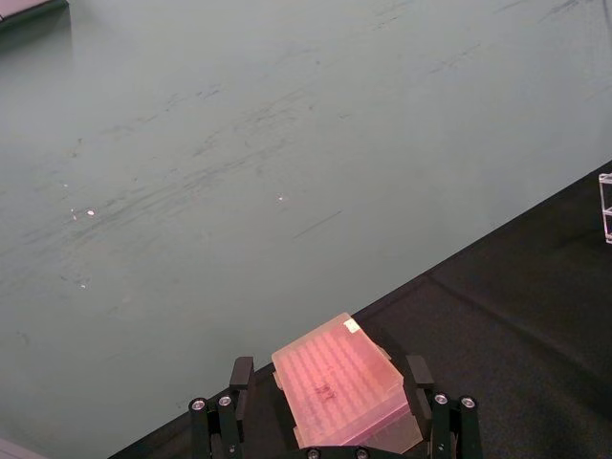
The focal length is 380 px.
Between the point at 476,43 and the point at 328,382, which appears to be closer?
the point at 328,382

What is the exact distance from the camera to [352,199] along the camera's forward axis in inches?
31.86

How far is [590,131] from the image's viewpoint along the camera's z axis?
0.99 metres

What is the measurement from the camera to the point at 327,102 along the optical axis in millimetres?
742

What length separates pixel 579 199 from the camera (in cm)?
45.2

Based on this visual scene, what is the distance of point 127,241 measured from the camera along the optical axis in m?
0.68

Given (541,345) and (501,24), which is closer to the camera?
(541,345)

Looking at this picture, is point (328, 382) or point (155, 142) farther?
point (155, 142)

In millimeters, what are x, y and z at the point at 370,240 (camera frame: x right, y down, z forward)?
(141, 36, 849)

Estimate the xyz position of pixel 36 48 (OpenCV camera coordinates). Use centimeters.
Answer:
(-42.0, -27.3, 57.9)

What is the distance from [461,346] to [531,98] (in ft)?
2.65

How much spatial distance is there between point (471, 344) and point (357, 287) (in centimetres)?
53.9

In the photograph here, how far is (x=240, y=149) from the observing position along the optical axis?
71.0 cm

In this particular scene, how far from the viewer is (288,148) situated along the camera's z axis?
73.8 centimetres

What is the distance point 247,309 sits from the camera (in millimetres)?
791

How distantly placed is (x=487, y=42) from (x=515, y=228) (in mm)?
568

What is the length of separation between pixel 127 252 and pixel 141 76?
1.017ft
